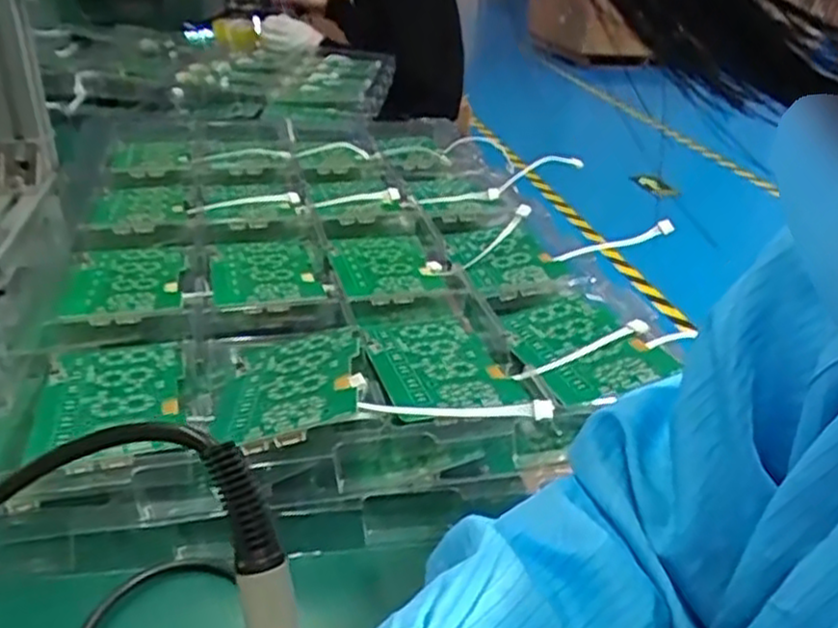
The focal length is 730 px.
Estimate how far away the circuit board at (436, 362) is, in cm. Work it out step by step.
Opposite edges: (387, 397), (525, 389)
Physical size ~ 9.3 cm
Apparent size = sqrt((525 - 387)**2 + (397 - 389)**2) = 138 px
Depth = focal length * physical size / apparent size = 730 * 9.3 / 138 = 49.2 cm
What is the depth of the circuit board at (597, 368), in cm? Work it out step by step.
Opposite edges: (501, 316), (680, 366)
Physical size ~ 12.9 cm
Apparent size = sqrt((680 - 501)**2 + (366 - 316)**2) = 186 px
Depth = focal length * physical size / apparent size = 730 * 12.9 / 186 = 50.6 cm
